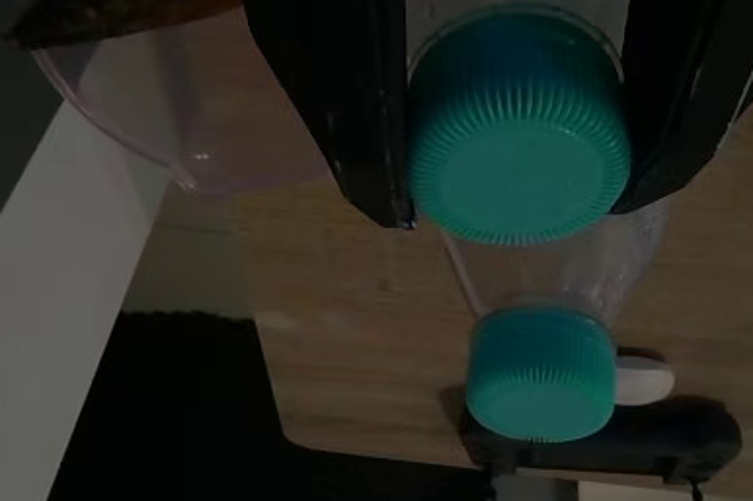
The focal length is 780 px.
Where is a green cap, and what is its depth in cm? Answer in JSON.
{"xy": [519, 141], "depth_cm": 8.7}
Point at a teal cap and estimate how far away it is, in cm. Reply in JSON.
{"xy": [541, 379], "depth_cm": 14.4}
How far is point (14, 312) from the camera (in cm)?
39.0
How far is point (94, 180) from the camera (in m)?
0.458
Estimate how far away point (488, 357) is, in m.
0.148
